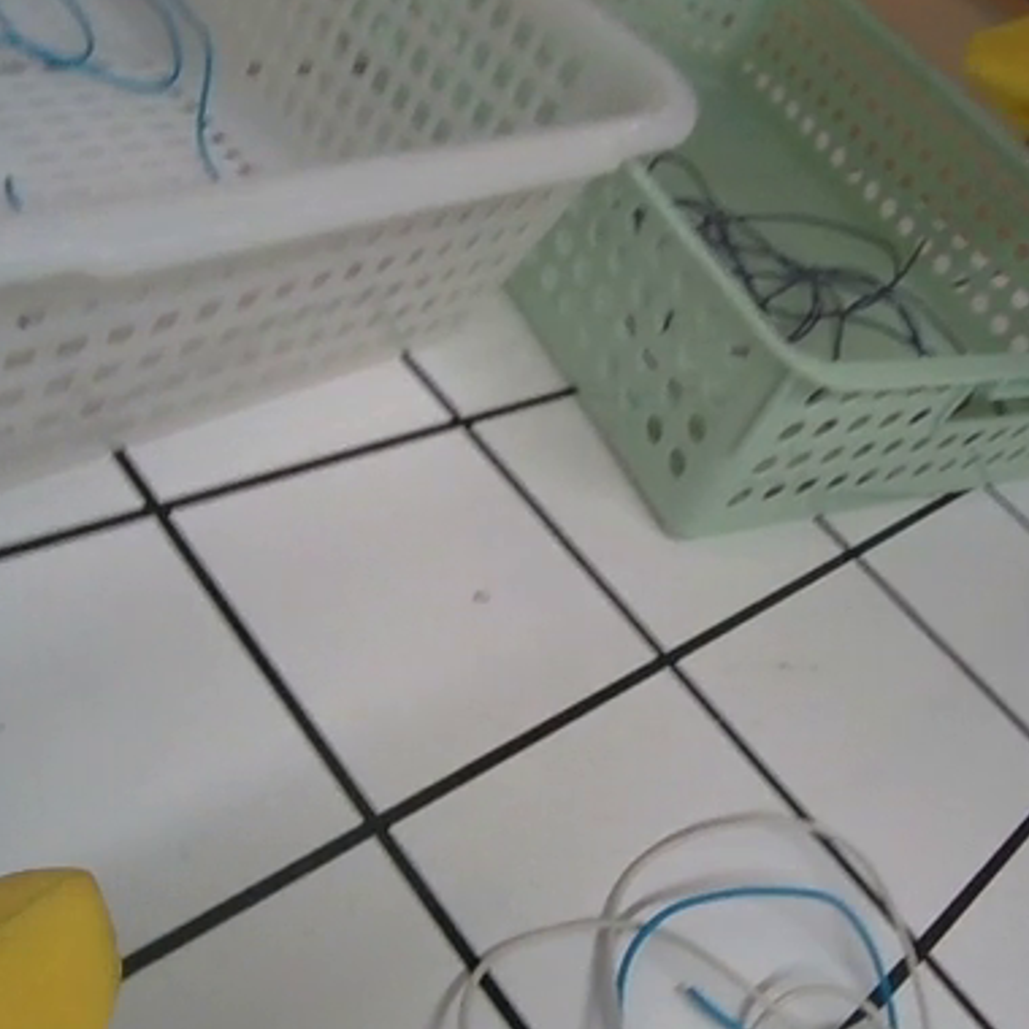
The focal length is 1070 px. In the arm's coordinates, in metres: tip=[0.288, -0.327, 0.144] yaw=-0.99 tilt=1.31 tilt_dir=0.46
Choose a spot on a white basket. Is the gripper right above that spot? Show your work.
White basket: at (304, 188)
Where the gripper would land: below the image
Offset right in the image ≈ -0.056 m
Offset up in the image ≈ 0.146 m
Image right, in the arm's axes = (cos(yaw), sin(yaw)) = (cos(-0.99), sin(-0.99)) = (0.549, -0.836)
Image up, in the arm's axes = (-sin(yaw), cos(yaw)) = (0.836, 0.549)
Move = offset right * image right + offset up * image up = -0.056 * (0.549, -0.836) + 0.146 * (0.836, 0.549) = (0.091, 0.127) m
New position = tip + move = (0.288, -0.327) + (0.091, 0.127) = (0.379, -0.200) m
Distance to move = sqrt(0.091^2 + 0.127^2) = 0.156 m
Lined up (within 0.02 m)? 0.156 >= 0.02, so no
